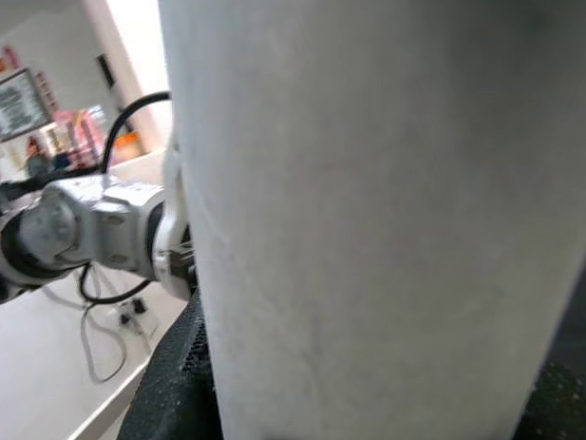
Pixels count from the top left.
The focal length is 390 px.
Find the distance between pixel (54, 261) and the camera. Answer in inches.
10.9 in, roughly.
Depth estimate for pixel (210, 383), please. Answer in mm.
Somewhere near 66 mm.
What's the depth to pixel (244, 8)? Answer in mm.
42 mm from the camera.
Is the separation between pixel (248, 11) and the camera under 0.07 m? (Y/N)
Y
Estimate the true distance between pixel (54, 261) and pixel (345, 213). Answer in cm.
About 29.4 cm, straight-line.
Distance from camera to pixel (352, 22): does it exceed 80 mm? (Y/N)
N
